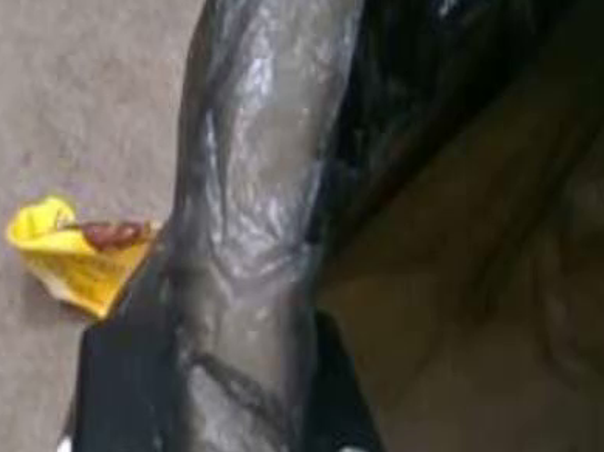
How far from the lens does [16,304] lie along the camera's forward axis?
1.582ft

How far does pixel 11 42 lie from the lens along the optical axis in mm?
611

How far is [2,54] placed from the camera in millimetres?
601

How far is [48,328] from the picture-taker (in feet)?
1.57

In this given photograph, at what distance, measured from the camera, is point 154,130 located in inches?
23.63

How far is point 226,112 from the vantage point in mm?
127

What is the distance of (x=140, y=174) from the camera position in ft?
1.87

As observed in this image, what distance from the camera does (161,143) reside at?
1.953 ft

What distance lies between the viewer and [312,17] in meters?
0.14
